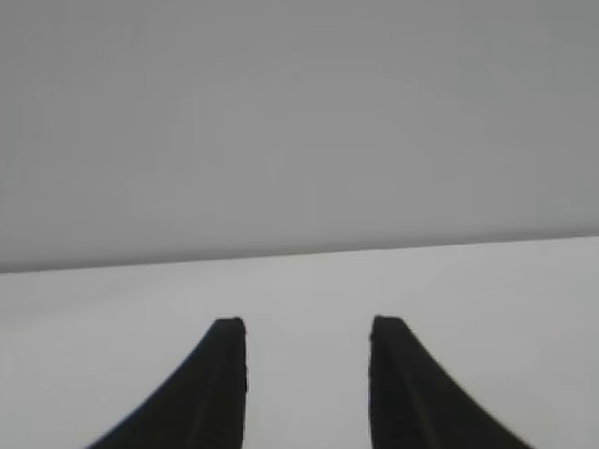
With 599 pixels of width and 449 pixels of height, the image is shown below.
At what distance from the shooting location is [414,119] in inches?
17.07

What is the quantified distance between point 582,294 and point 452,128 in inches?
6.03

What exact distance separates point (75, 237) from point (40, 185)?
0.149 ft

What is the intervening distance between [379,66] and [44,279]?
0.282 meters

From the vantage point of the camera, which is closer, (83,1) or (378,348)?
(378,348)

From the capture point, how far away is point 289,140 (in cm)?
43.1

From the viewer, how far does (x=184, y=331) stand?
0.416m

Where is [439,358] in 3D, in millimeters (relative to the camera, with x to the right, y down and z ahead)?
(89, 85, 398)

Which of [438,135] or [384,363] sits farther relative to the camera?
[438,135]

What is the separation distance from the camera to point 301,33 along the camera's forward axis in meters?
0.392

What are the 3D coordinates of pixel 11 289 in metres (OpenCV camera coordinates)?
(-0.203, 0.046, 0.450)

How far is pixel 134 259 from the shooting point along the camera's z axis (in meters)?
0.465

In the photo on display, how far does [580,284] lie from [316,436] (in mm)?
238

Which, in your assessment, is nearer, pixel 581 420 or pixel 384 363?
pixel 384 363

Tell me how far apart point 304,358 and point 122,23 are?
0.232 m

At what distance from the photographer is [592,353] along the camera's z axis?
1.329 ft

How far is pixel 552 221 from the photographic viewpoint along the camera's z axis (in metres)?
0.495

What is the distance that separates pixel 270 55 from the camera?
0.397 meters

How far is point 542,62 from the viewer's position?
16.58 inches

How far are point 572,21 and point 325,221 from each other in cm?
21.5

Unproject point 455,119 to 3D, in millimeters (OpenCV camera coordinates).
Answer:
(109, -73, 437)
